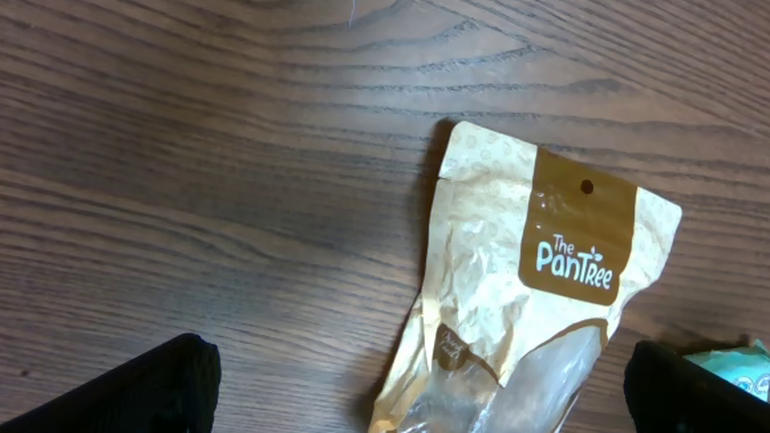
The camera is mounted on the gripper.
Centering the tool tip on the crinkled tan pouch at pixel (x=497, y=286) calls for a sideways translation of 3.6 cm to the right.
The approach depth from the fingertips to the crinkled tan pouch at pixel (x=497, y=286) is about 8.9 cm.
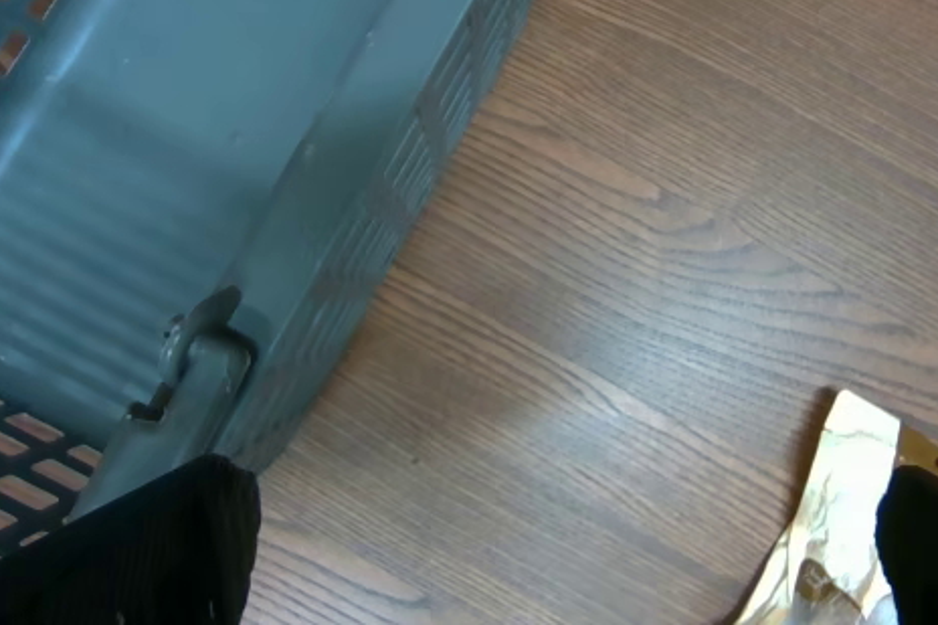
Centering the tool tip on the grey basket at pixel (x=154, y=138) calls for a sideways translation of 24.7 cm to the left.
The approach depth from the fingertips to the grey basket at pixel (x=154, y=138) is about 31.5 cm.
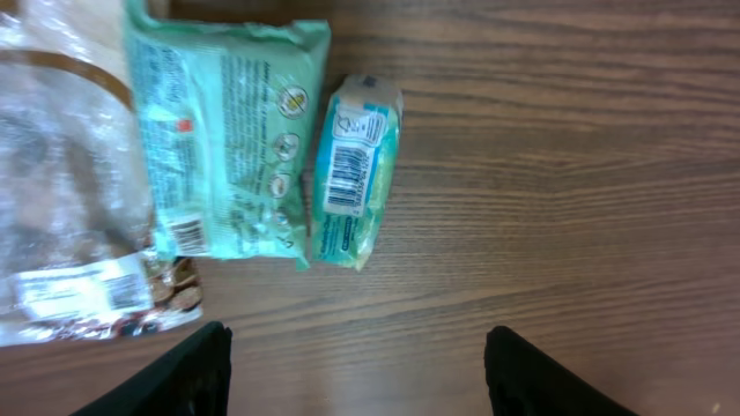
Centering the tool tip on the small teal packet at pixel (x=352, y=173) calls for a sideways translation of 0.6 cm to the left.
The approach depth from the fingertips to the small teal packet at pixel (x=352, y=173) is about 6.4 cm.
